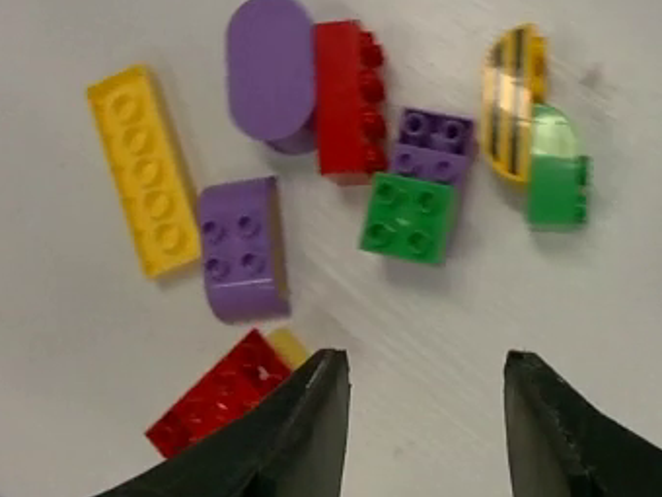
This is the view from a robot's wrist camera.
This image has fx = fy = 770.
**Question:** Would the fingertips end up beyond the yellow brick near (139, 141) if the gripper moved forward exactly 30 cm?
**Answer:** Yes.

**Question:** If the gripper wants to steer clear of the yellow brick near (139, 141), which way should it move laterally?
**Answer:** Right.

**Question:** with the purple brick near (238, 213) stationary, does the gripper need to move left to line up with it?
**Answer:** Yes.

